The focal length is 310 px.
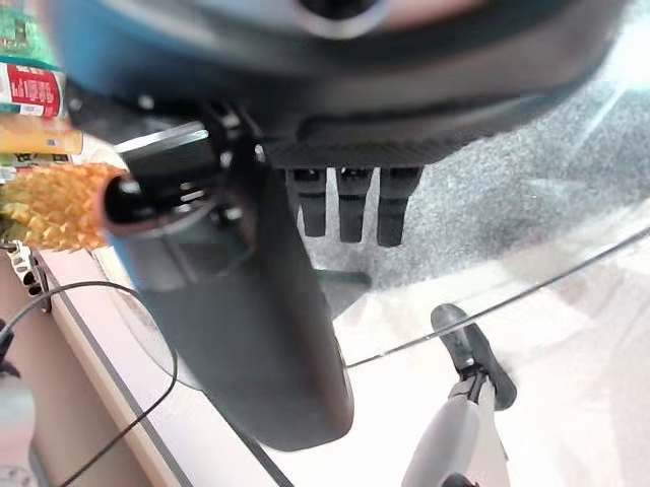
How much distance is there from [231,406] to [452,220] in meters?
0.537

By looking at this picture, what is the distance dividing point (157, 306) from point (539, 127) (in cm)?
56.2

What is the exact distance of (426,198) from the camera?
55.8 cm

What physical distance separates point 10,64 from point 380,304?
0.660 metres

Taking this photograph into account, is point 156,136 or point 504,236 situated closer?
point 156,136

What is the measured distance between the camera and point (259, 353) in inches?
2.43

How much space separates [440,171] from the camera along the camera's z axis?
53.5 cm

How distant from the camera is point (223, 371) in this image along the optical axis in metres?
0.064

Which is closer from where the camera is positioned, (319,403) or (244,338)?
(244,338)

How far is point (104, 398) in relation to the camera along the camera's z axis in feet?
4.224

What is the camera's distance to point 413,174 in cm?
11.4

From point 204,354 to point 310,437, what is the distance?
0.151 ft

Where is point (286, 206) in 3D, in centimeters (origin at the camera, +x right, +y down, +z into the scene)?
(-0.7, -0.9, 6.1)

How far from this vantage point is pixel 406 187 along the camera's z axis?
123 mm

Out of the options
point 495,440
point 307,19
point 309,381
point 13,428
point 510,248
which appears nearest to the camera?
point 307,19

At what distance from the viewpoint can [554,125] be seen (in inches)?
17.24

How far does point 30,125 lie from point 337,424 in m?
0.516

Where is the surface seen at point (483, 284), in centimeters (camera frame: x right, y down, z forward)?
(27.5, 5.4, 52.1)

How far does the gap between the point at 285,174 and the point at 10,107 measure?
0.451 m

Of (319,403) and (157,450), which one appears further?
(157,450)

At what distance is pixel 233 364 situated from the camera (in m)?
0.063

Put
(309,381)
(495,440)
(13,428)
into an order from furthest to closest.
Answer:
(495,440)
(13,428)
(309,381)

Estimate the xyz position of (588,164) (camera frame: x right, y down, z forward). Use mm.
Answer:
(372, -125, 424)
